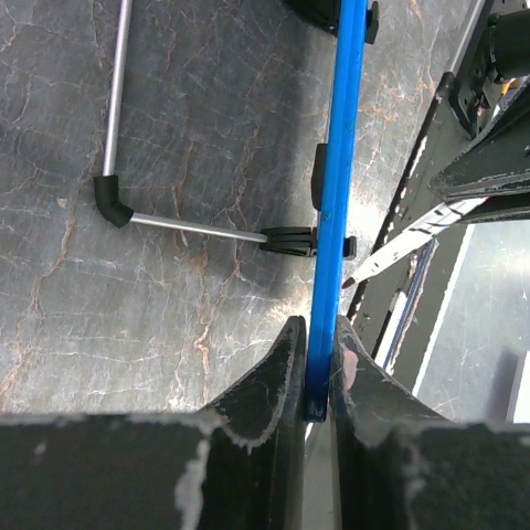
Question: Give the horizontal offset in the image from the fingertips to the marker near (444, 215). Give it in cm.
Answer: 5.3 cm right.

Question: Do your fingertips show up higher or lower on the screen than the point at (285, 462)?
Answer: Higher.

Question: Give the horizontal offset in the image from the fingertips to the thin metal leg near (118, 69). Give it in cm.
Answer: 9.4 cm left.

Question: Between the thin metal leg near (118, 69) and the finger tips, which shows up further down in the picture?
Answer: The finger tips.

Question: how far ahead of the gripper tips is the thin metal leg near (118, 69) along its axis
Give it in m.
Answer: ~0.135 m.

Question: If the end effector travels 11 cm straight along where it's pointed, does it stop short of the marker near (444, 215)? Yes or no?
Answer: No.

